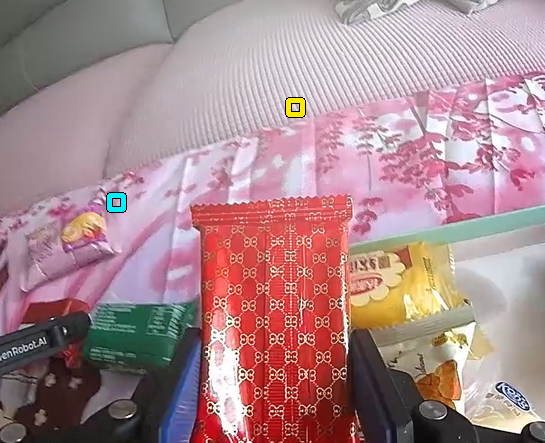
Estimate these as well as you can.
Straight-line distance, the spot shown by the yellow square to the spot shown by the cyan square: 20.3 cm.
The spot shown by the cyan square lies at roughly 35.3 cm from the camera.
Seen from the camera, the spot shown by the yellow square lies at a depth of 37.7 cm.
